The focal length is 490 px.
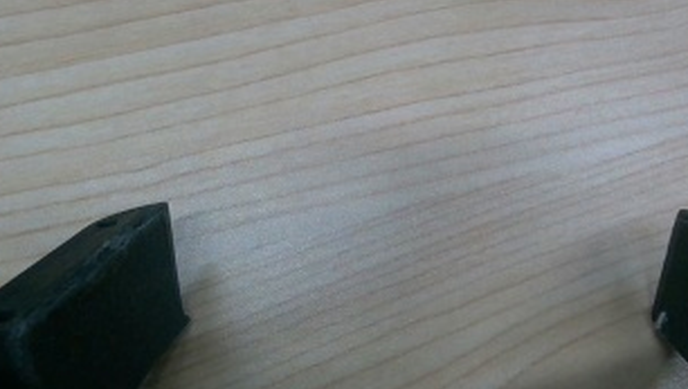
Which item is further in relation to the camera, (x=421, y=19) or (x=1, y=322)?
(x=421, y=19)

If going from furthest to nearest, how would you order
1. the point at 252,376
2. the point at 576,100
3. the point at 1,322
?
the point at 576,100 → the point at 252,376 → the point at 1,322

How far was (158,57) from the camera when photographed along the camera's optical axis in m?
0.127

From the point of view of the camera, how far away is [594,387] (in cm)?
8.9

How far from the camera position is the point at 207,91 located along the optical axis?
0.401 ft

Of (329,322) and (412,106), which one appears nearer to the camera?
(329,322)

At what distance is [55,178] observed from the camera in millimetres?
113

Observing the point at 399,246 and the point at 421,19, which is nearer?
the point at 399,246

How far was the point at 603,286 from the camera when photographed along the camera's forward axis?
0.097 metres

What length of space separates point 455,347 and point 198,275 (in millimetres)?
54

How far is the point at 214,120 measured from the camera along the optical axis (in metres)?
0.118

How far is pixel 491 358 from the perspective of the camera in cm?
9.2

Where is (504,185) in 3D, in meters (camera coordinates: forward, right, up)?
(0.108, 0.036, 0.002)

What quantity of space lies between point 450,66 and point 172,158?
7.1cm

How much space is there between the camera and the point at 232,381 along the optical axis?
92 millimetres

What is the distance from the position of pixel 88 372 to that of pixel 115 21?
10.0cm

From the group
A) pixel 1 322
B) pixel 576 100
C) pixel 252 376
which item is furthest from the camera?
pixel 576 100

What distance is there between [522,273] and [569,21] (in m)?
0.073

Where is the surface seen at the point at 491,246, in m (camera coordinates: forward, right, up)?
(0.102, 0.031, -0.011)

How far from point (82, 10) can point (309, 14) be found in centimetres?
6.0

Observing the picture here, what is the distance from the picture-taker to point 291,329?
9.6 centimetres

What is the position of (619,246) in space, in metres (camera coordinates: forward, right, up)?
(0.101, 0.059, -0.011)

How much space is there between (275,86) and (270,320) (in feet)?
0.188
